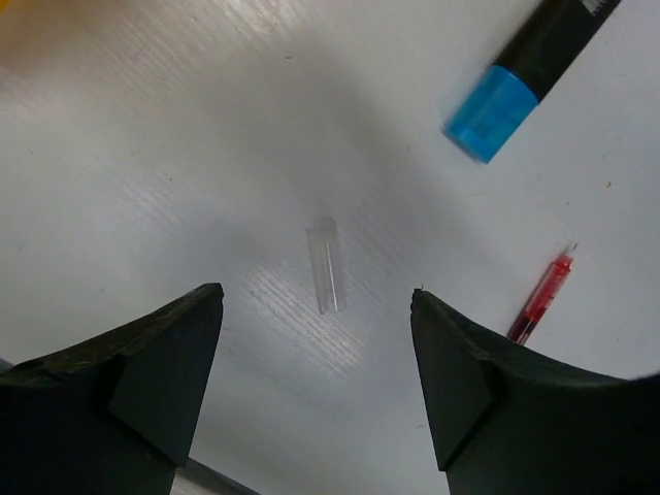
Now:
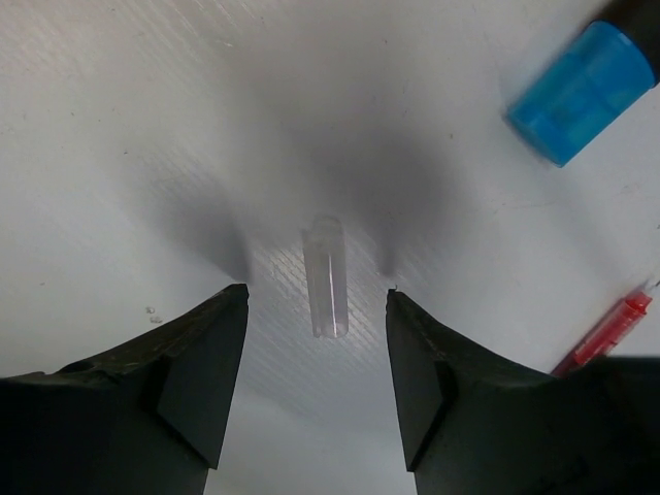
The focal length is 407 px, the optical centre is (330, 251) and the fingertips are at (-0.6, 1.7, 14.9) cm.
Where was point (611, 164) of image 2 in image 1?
[523, 160]
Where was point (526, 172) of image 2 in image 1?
[464, 171]
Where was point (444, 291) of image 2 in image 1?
[420, 268]
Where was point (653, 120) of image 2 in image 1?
[546, 127]
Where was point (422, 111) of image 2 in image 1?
[385, 134]
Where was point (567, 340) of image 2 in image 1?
[517, 301]
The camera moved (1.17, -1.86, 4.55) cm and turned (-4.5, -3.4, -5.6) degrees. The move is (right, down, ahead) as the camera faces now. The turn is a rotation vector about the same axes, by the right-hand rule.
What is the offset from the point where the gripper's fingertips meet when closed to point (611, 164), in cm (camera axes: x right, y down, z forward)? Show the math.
Match in image 1: (523, 160)
Lens distortion: small
With the camera's turn undone = (523, 160) rotated by (4.5, 3.4, 5.6) degrees = (568, 144)
Parallax in x = 568 - 611 = -43 px
Pixels from centre = 568 - 330 = 238 px
Depth = (focal length * move right - pixels from centre * move ahead) / parallax = (407 * 1.17 - 238 * 4.55) / (-43) = (476.19 - 1082.9) / (-43) = -606.71 / (-43) = 14.1 cm
Right of the camera = (x - centre x) * depth / focal length = (611 - 330) * 14.1 / 407 = 9.7 cm
Down from the camera = (y - centre y) * depth / focal length = (164 - 251) * 14.1 / 407 = -3.0 cm
From the fingertips = (right, down, depth) - fingertips = (9.7, -3.0, 14.1) - (-0.6, 1.7, 14.9) = (10.3, -4.7, -0.8) cm
Would the fingertips close on that exact spot? no
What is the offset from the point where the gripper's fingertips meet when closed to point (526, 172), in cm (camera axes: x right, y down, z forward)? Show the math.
Match in image 1: (464, 171)
Lens distortion: small
With the camera's turn undone = (464, 171) rotated by (4.5, 3.4, 5.6) degrees = (503, 150)
Parallax in x = 503 - 526 = -23 px
Pixels from centre = 503 - 330 = 173 px
Depth = (focal length * move right - pixels from centre * move ahead) / parallax = (407 * 1.17 - 173 * 4.55) / (-23) = (476.19 - 787.15) / (-23) = -310.96 / (-23) = 13.5 cm
Right of the camera = (x - centre x) * depth / focal length = (526 - 330) * 13.5 / 407 = 6.5 cm
Down from the camera = (y - centre y) * depth / focal length = (172 - 251) * 13.5 / 407 = -2.6 cm
From the fingertips = (right, down, depth) - fingertips = (6.5, -2.6, 13.5) - (-0.6, 1.7, 14.9) = (7.1, -4.3, -1.4) cm
Would the fingertips close on that exact spot? no
